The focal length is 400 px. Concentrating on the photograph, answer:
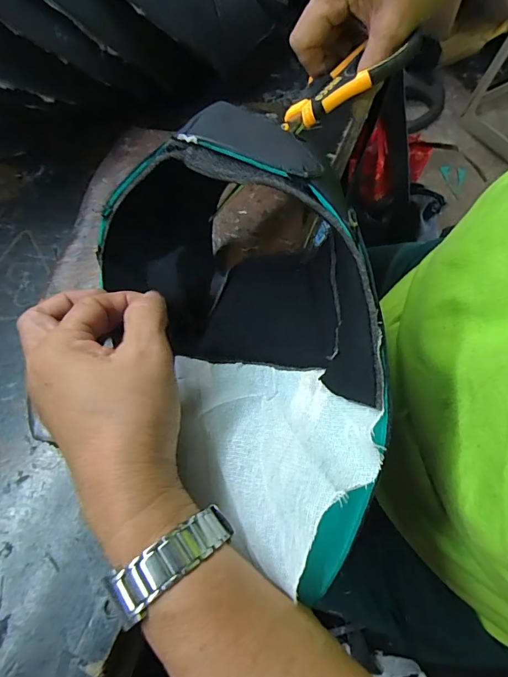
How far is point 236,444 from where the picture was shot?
20.8 cm

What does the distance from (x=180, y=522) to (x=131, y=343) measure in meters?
0.08

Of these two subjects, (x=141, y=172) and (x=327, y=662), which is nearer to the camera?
(x=327, y=662)

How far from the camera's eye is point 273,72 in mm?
415

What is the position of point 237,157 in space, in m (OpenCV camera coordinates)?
(-0.008, -0.083, 0.185)

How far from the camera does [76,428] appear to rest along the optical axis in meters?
0.17

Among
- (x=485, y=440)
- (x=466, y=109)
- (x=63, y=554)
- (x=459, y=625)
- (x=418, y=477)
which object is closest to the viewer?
(x=485, y=440)

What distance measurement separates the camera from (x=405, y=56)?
26.6cm

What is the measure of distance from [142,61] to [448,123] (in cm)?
139.5

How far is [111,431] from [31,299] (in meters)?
0.19

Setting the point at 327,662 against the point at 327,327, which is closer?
the point at 327,662

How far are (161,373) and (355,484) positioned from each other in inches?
3.84

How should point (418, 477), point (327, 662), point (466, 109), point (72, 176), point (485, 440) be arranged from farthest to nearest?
point (466, 109) > point (72, 176) > point (418, 477) > point (485, 440) > point (327, 662)

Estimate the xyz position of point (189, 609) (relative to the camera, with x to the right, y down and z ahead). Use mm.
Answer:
(-24, 101, 150)

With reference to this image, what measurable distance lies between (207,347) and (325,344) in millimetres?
75

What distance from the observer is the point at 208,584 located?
0.15m

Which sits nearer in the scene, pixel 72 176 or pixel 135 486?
pixel 135 486

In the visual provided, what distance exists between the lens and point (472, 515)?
0.21 metres

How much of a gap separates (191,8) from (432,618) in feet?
1.70

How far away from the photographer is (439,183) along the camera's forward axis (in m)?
1.38

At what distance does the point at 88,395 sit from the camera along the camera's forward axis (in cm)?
17.4

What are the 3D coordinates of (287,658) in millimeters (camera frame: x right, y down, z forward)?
(12, 119, 150)

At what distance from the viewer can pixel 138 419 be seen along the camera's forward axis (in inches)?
6.77
